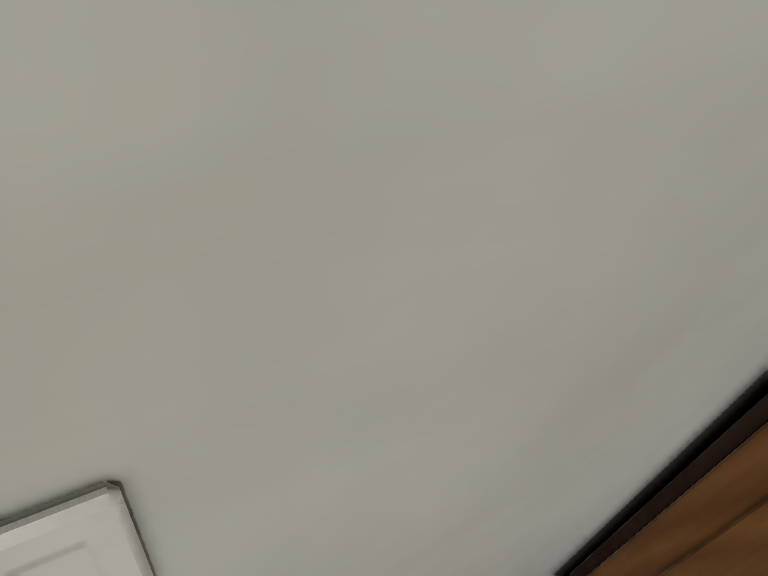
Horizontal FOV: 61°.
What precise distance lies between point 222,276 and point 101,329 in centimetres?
2.8

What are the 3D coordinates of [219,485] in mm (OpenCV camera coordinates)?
(-57, 68, 224)

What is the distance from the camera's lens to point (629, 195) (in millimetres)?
215

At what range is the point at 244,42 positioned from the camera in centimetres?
10.8

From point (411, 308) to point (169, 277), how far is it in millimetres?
82

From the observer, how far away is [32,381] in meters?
0.142

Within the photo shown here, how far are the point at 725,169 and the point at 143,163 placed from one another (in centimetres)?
20.8

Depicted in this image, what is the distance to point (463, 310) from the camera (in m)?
0.217

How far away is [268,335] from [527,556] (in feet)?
2.182

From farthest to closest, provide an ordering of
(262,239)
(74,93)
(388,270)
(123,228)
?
(388,270), (262,239), (123,228), (74,93)

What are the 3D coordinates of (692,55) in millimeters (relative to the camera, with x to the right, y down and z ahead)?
(83, -63, 174)

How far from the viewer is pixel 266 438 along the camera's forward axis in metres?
0.216

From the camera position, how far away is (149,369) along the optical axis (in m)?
0.159

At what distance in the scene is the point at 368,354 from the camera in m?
0.207

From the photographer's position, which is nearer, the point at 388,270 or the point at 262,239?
the point at 262,239

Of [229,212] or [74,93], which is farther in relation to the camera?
[229,212]

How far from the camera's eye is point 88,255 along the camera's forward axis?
0.408 feet

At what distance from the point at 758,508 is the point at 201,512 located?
0.592 meters

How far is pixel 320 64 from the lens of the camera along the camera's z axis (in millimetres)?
119

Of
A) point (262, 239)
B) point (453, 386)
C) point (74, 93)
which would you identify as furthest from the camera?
point (453, 386)

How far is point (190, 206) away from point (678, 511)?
0.751 metres

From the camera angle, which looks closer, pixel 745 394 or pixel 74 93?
pixel 74 93

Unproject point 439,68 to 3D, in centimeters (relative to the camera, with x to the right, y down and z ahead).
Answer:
(1.1, -4.5, 13.3)
